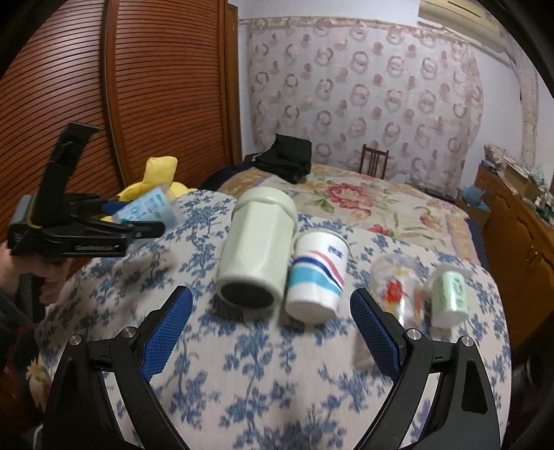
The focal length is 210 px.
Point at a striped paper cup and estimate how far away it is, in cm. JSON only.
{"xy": [317, 277], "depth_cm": 19.5}
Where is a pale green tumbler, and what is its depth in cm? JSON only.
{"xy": [256, 249], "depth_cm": 20.4}
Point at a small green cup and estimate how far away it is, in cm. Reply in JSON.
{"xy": [448, 297], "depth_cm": 16.8}
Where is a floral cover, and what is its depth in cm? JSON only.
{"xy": [374, 204], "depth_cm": 95.6}
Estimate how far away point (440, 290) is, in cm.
18.3
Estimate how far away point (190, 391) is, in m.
0.145
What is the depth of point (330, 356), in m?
0.178
